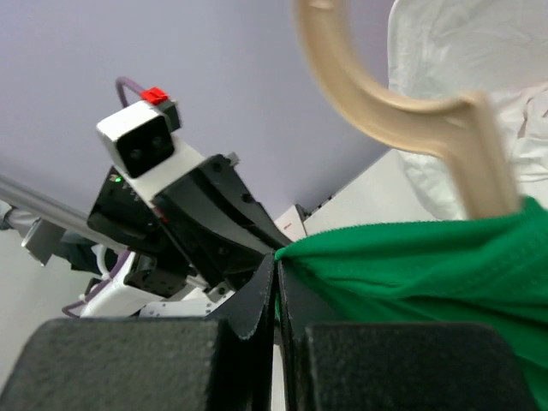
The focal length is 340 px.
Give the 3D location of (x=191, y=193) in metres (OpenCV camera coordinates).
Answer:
(-0.063, -0.012, 0.236)

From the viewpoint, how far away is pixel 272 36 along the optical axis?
0.542 meters

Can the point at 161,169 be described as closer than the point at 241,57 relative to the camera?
Yes

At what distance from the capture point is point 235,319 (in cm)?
7.8

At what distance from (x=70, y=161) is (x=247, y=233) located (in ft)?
1.778

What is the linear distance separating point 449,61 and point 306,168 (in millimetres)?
364

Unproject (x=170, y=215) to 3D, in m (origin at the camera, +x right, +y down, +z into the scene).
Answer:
(-0.076, 0.003, 0.233)

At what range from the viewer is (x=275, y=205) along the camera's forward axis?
30.31 inches

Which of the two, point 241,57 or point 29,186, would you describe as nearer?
point 241,57

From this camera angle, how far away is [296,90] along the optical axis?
607 mm

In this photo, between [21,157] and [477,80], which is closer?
[477,80]

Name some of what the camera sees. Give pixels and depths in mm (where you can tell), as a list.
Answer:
- green cloth (428, 265)
- hook (377, 94): 106 mm

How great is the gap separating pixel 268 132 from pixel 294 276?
563 mm

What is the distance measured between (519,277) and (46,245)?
126.2cm

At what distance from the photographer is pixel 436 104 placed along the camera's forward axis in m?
0.099

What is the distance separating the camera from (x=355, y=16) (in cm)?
54.5

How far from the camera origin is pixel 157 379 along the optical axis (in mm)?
30

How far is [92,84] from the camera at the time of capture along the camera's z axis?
53.7 centimetres
